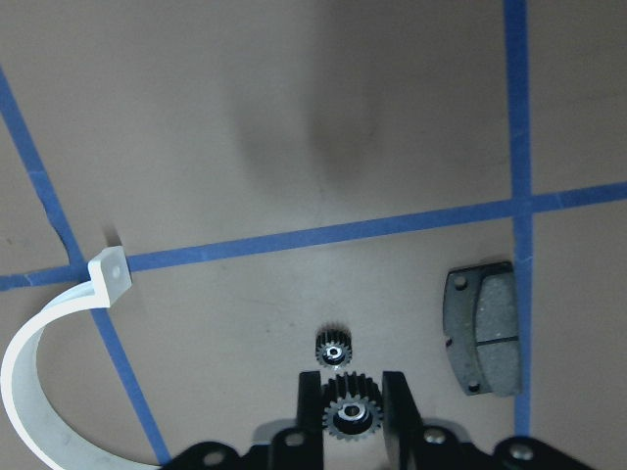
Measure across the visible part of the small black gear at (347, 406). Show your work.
Real size: about 1.7 cm
Endpoints: (324, 406), (381, 406)
Size in the image = 381 - 324 = 57 px
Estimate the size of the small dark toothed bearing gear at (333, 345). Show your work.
Real size: about 2.3 cm
Endpoints: (333, 329), (333, 368)
Size in the image = 368 - 329 = 39 px
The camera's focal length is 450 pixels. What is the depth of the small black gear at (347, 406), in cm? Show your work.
Distance from the camera = focal length * real size / size in the image = 450 * 1.7 / 57 = 13.4 cm
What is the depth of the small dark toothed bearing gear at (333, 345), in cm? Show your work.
Distance from the camera = focal length * real size / size in the image = 450 * 2.3 / 39 = 26.5 cm
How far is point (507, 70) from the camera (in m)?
0.208
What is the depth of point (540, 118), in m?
0.216
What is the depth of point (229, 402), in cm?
29.1
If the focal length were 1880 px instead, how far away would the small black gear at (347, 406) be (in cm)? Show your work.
Distance from the camera = focal length * real size / size in the image = 1880 * 1.7 / 57 = 56.1 cm
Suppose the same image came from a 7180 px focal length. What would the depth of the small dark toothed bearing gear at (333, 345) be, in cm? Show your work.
Distance from the camera = focal length * real size / size in the image = 7180 * 2.3 / 39 = 423.4 cm
